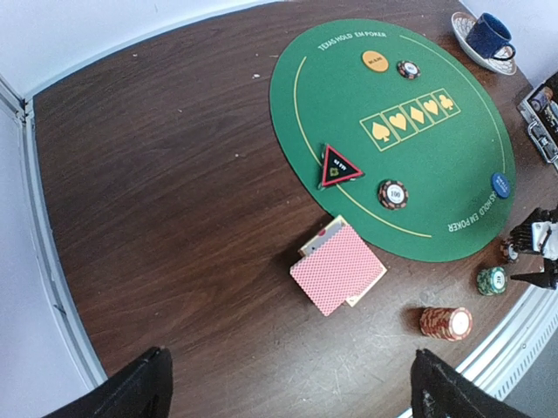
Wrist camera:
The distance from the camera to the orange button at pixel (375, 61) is 45.2 centimeters.
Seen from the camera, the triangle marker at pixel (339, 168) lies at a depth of 37.4 centimeters.
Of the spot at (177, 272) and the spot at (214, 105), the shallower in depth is the spot at (177, 272).
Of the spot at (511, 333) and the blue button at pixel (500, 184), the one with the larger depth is the blue button at pixel (500, 184).
